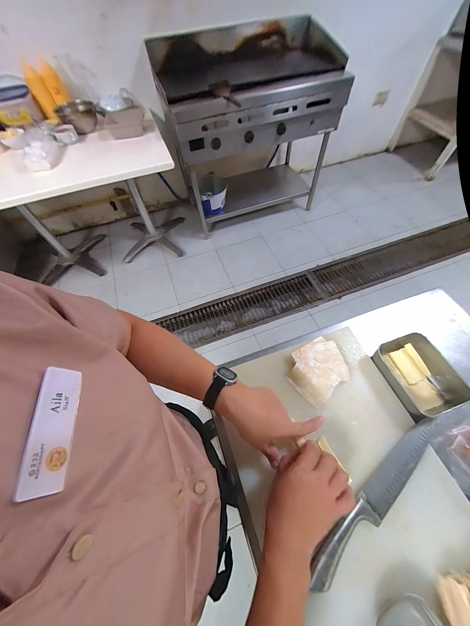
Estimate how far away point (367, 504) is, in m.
0.315
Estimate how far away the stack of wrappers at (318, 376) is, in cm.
41.9
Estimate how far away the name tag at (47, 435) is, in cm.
14.6
